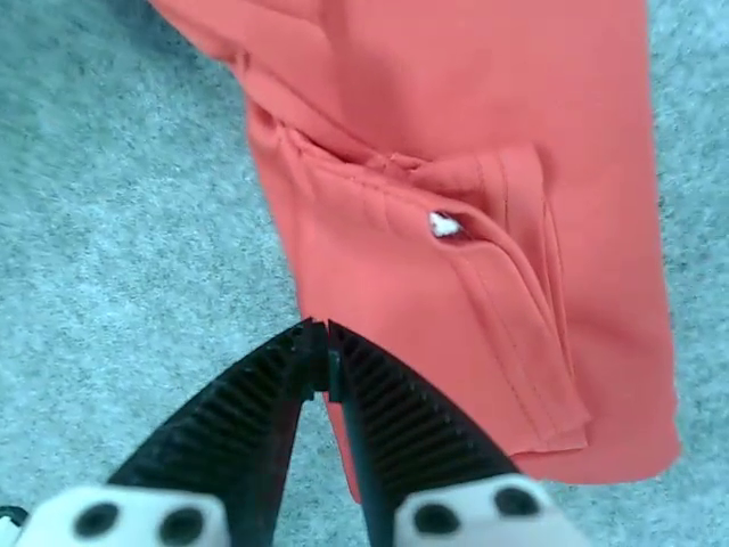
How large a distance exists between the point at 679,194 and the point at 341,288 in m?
0.110

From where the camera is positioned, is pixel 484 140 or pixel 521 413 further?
pixel 521 413

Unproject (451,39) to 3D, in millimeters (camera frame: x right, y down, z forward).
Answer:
(25, -60, 136)

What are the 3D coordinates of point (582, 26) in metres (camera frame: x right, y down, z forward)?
(0.058, -0.063, 0.135)

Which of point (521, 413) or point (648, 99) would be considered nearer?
point (648, 99)

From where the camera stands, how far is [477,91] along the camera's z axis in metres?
0.143

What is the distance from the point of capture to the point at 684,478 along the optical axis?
216mm

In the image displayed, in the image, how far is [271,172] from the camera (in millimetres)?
155

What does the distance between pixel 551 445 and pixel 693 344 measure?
62mm

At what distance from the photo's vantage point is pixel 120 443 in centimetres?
21.3

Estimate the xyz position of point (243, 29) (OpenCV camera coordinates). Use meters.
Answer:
(-0.030, -0.062, 0.134)

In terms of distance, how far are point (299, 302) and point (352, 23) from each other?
0.089 meters

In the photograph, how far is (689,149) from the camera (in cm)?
15.6

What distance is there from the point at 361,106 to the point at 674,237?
110mm

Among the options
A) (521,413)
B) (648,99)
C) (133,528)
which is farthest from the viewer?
(521,413)

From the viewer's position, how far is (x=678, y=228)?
167 millimetres

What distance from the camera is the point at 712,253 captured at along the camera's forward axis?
0.171 metres

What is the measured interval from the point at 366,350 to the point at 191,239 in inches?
3.19

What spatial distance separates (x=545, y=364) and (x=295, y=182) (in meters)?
0.104

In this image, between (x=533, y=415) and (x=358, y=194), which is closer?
(x=358, y=194)

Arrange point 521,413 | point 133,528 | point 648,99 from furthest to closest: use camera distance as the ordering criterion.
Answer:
point 521,413
point 648,99
point 133,528

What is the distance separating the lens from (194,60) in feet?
0.489

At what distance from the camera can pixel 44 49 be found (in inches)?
5.86
